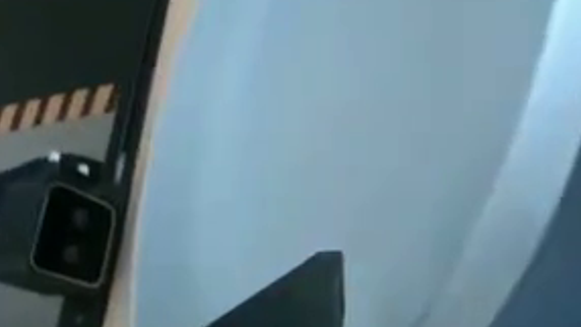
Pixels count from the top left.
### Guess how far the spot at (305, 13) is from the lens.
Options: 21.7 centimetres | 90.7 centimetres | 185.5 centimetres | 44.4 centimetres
21.7 centimetres

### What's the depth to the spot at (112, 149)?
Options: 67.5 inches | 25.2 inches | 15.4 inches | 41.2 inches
15.4 inches

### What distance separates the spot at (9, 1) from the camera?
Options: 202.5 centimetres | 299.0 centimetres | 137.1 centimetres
202.5 centimetres

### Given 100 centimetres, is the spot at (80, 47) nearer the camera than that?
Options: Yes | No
No

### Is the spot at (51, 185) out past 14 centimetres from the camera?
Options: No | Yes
Yes

